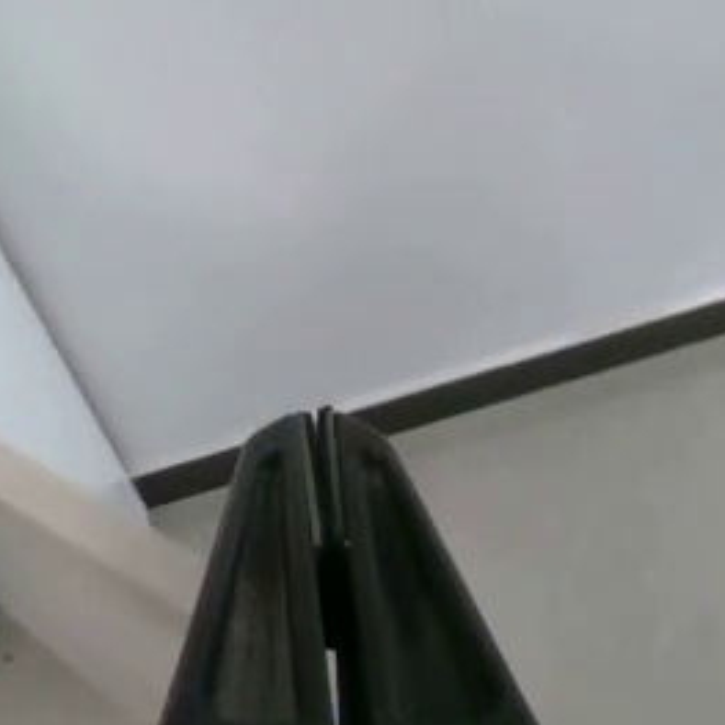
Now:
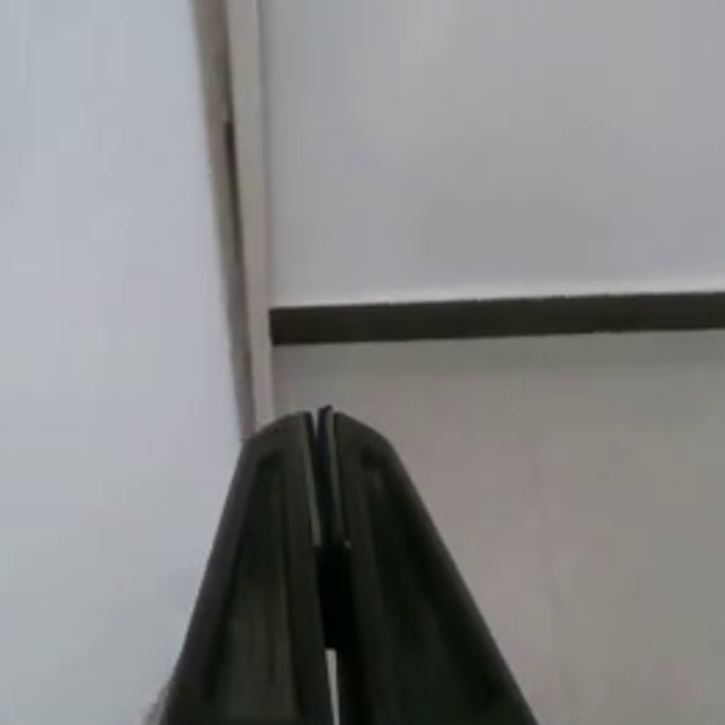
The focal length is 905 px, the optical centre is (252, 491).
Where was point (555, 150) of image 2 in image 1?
[361, 274]
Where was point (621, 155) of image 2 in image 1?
[426, 263]
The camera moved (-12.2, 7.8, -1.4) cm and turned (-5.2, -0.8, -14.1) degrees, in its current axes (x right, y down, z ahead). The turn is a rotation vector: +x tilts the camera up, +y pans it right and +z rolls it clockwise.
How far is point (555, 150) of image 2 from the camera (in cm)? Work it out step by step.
Match in image 1: (361, 274)
Lens distortion: small
With the camera's turn undone = (361, 274) rotated by (5.2, 0.8, 14.1) degrees = (438, 221)
Disparity in x = 438 − 555 = -117 px
Pixels from centre = 438 − 252 = 186 px
Depth = (focal length × move right − pixels from centre × move ahead) / disparity = (905 × (-12.2) − 186 × (-1.4)) / (-117) = (-11041 − (-260.4)) / (-117) = -10780.6 / (-117) = 92.1 cm
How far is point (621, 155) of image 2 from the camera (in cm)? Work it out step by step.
Match in image 1: (426, 263)
Lens distortion: small
With the camera's turn undone = (426, 263) rotated by (5.2, 0.8, 14.1) degrees = (506, 226)
Disparity in x = 506 − 621 = -115 px
Pixels from centre = 506 − 252 = 254 px
Depth = (focal length × move right − pixels from centre × move ahead) / disparity = (905 × (-12.2) − 254 × (-1.4)) / (-115) = (-11041 − (-355.6)) / (-115) = -10685.4 / (-115) = 92.9 cm
